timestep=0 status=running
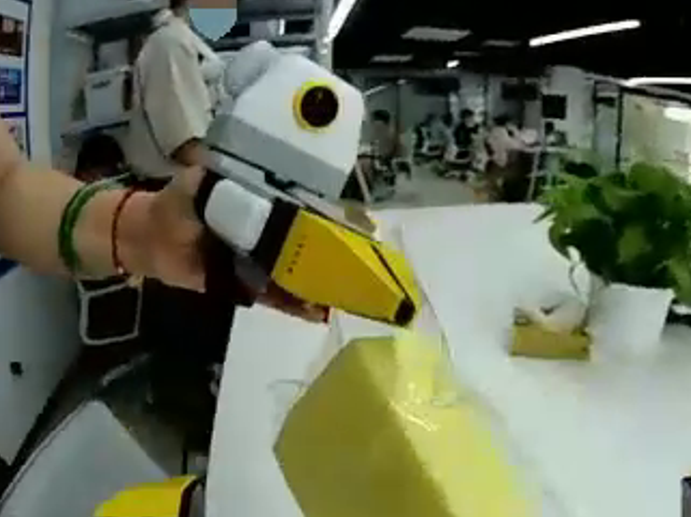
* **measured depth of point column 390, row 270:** 14.4 centimetres
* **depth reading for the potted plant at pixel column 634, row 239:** 52.9 centimetres
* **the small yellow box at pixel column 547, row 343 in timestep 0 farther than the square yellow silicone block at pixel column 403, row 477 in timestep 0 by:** 53.2 centimetres
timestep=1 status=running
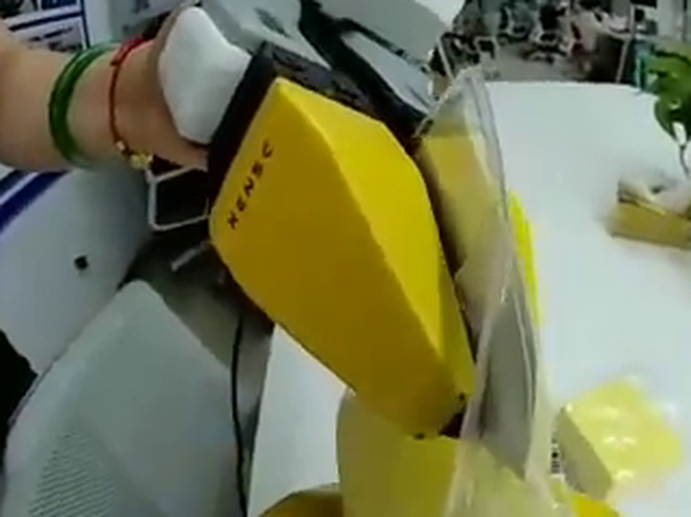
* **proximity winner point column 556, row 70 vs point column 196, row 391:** Point column 196, row 391
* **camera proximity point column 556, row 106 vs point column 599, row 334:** Point column 599, row 334
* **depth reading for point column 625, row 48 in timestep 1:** 418.6 centimetres
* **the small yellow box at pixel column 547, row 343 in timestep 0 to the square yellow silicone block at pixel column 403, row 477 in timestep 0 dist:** 61.4 centimetres
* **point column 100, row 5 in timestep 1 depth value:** 180.9 centimetres
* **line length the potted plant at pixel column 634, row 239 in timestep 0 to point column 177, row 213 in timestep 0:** 56.1 centimetres
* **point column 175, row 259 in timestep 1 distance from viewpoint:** 218.3 centimetres
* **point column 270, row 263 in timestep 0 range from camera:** 16.2 centimetres
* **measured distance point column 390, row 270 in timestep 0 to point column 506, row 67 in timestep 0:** 617.2 centimetres
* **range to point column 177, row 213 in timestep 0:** 25.0 centimetres
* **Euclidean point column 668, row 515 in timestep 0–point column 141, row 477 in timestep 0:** 53.4 centimetres
